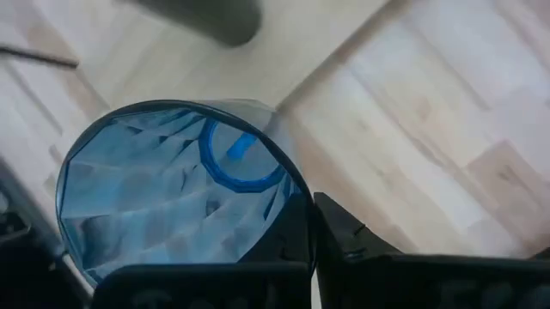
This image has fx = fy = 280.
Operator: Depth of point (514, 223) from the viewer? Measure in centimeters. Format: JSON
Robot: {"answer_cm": 27.8}
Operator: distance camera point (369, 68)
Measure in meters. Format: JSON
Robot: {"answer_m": 0.299}
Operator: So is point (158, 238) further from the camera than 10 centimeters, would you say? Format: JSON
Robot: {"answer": true}
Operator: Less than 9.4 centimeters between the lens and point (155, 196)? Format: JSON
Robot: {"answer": false}
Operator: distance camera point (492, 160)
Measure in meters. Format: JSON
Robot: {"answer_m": 0.277}
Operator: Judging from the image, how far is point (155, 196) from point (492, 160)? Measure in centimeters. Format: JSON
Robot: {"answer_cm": 31.1}
